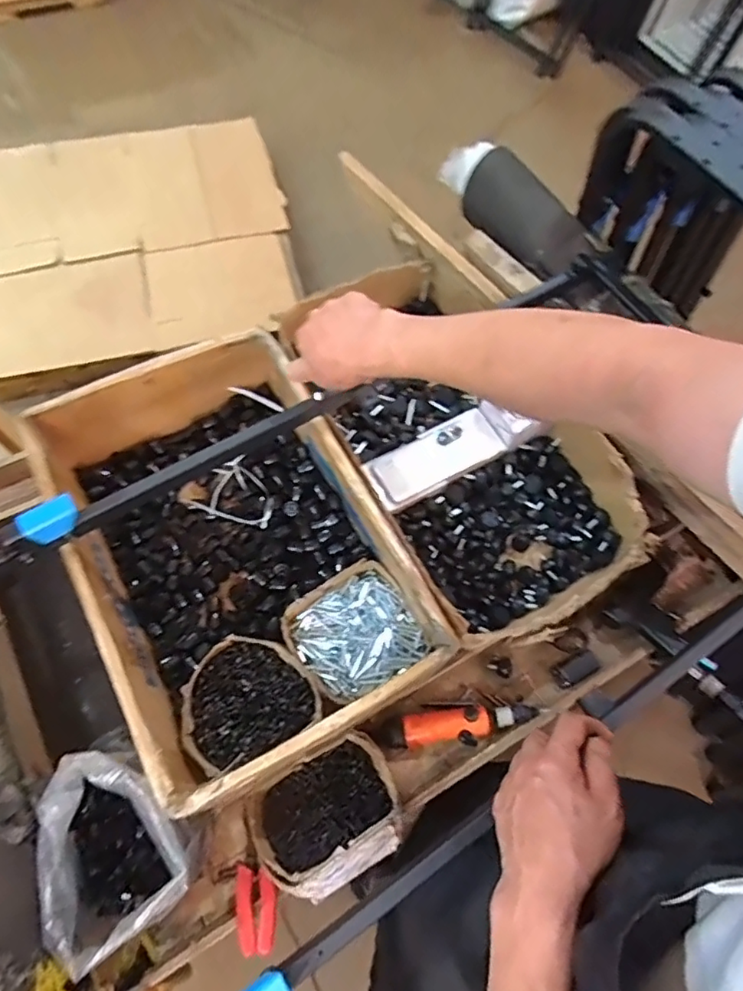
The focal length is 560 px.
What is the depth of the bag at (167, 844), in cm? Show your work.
Endpoints: (76, 752), (76, 982)
Actual span ≈ 24.2 cm
Span in pixels = 982 - 752 = 230 px
Distance = focal length * actual span / span in pixels = 560 * 24.2 / 230 = 58.9 cm
